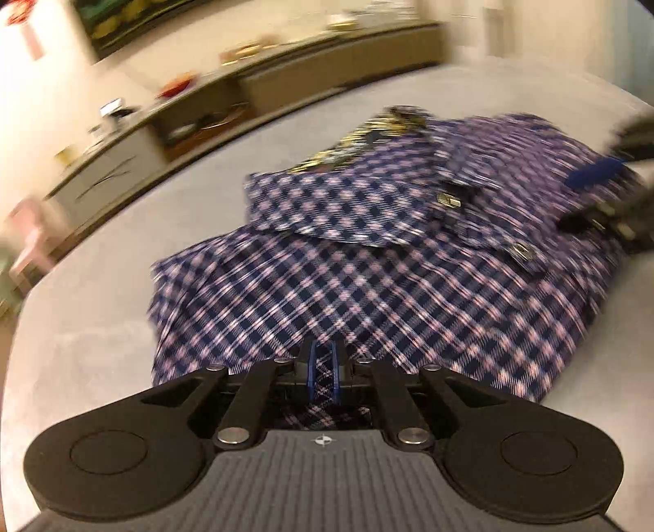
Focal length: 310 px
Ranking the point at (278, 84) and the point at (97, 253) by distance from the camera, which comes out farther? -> the point at (278, 84)
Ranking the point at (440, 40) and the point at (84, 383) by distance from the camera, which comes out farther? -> the point at (440, 40)
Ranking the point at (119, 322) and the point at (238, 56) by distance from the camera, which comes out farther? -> the point at (238, 56)
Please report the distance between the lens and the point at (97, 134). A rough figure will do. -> about 1139 mm
